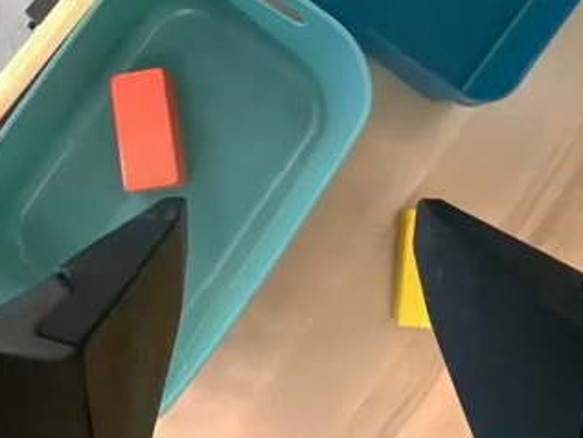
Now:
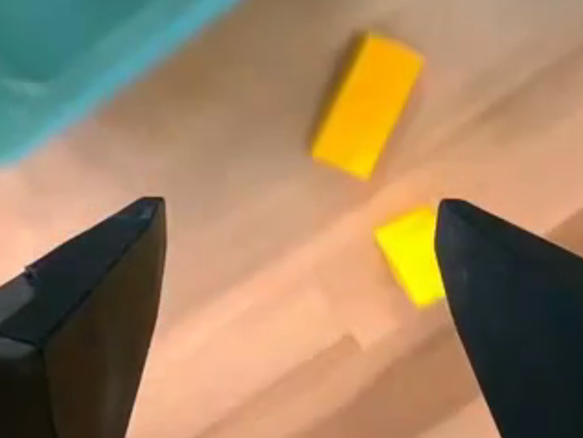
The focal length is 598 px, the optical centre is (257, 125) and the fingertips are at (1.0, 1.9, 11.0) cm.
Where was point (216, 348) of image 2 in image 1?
out of view
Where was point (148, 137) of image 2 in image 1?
[258, 351]
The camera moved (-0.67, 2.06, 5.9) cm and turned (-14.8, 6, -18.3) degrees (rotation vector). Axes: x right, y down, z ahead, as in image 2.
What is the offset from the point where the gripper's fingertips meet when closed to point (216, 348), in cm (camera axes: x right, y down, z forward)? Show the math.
Match in image 1: out of view, so can't triangulate
Estimated depth ~ 29.0 cm
Right of the camera = (x - centre x) * depth / focal length = (216 - 257) * 29.0 / 598 = -2.0 cm
Down from the camera = (y - centre y) * depth / focal length = (348 - 125) * 29.0 / 598 = 10.8 cm
From the fingertips = (right, down, depth) - fingertips = (-2.0, 10.8, 29.0) - (1.0, 1.9, 11.0) = (-3.0, 8.9, 18.0) cm
Between the fingers? no
